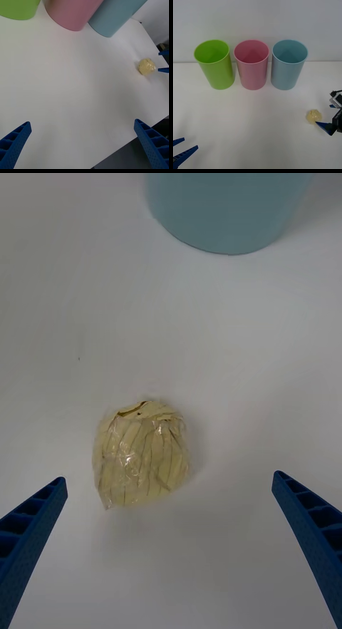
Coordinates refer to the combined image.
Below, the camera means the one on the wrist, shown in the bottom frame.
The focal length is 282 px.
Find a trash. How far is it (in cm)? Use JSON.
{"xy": [143, 452], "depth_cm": 15.3}
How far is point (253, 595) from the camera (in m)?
0.194
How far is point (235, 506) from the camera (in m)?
0.207
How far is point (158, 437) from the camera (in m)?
0.158
